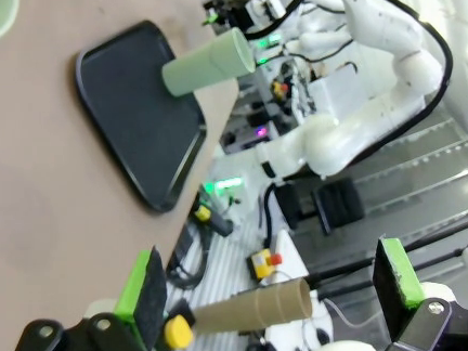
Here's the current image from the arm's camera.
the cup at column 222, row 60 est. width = 7.1 centimetres
